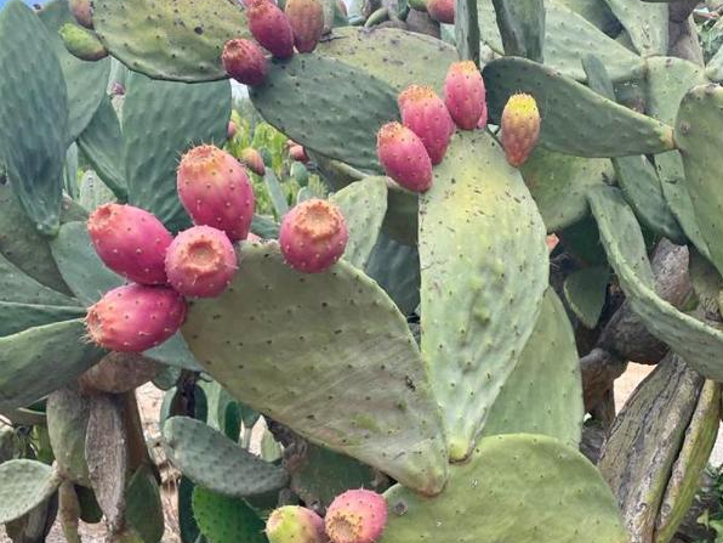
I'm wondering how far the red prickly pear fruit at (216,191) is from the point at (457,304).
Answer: Around 32.2 centimetres.
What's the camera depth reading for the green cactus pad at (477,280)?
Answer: Maybe 128.1 centimetres.
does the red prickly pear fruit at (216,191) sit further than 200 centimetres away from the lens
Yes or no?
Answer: no
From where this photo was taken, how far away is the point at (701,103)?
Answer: Looks like 140.2 centimetres.
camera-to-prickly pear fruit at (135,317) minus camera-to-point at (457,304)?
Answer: -25.5 centimetres, approximately.
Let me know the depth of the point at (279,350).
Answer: Somewhere near 113.9 centimetres.
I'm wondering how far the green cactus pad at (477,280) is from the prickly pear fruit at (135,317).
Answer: Close to 37.3 centimetres.
